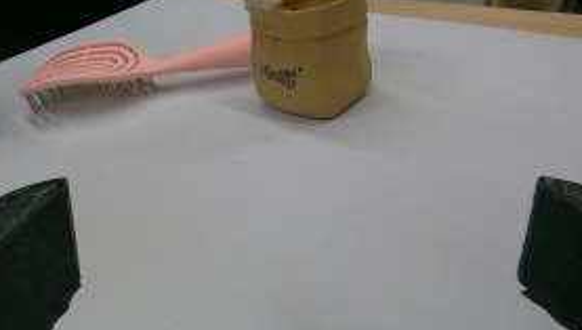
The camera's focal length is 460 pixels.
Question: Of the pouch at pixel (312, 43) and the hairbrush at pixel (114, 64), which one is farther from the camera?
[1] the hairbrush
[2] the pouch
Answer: 1

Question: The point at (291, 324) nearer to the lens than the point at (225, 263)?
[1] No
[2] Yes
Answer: 2

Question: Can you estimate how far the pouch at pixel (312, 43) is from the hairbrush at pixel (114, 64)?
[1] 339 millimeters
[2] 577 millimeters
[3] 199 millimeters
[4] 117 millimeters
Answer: 3

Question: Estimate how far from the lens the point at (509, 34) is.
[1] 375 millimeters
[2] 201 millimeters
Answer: 1

